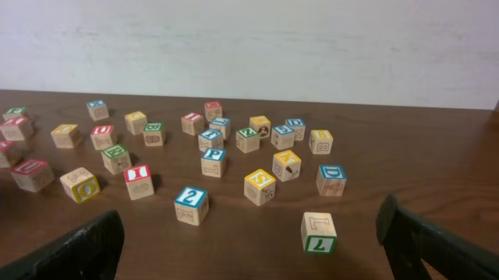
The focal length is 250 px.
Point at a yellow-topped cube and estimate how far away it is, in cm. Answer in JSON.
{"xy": [260, 185], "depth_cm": 30.6}
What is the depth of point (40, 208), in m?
0.31
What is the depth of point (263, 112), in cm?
55.4
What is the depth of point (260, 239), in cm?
27.8
